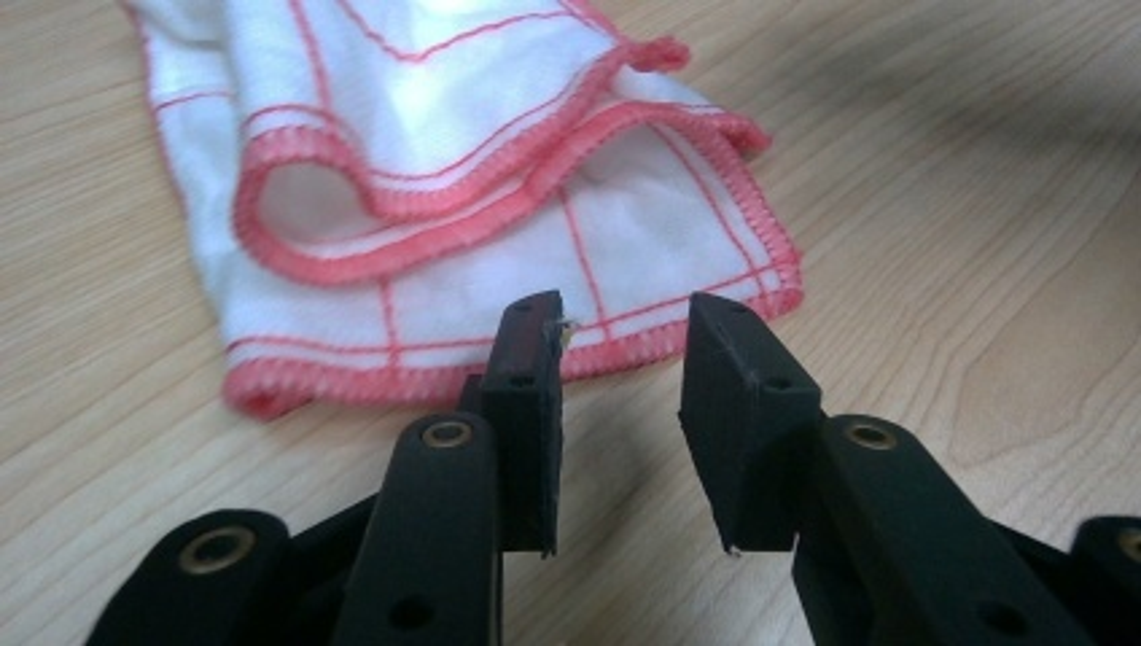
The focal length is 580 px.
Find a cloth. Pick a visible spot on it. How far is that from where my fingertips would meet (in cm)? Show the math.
Where the fingertips would meet: pixel (623, 357), depth ≈ 11.2 cm
Cloth: pixel (445, 154), depth ≈ 12.6 cm
Forward = object depth − fingertip depth = 12.6 − 11.2 = 1.4 cm
Right of the fingertips ≈ -3.7 cm
Down from the fingertips ≈ -4.3 cm
Straight-line distance = √(forward² + right² + down²) = √(1.4² + (-3.7)² + (-4.3)²) = 5.8 cm
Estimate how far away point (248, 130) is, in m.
0.09
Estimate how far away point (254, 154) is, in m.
0.09
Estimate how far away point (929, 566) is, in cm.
5.0
